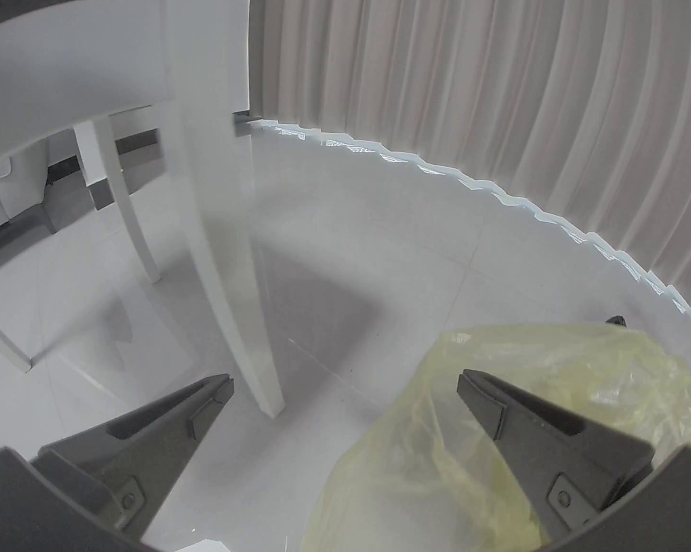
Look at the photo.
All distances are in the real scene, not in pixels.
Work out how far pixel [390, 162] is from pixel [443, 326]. 966 millimeters.
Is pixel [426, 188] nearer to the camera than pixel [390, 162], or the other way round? Pixel [426, 188].
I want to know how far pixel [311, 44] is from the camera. 1041 millimeters.
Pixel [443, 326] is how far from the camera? 448 millimeters.
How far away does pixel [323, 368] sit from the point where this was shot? 367 millimeters.
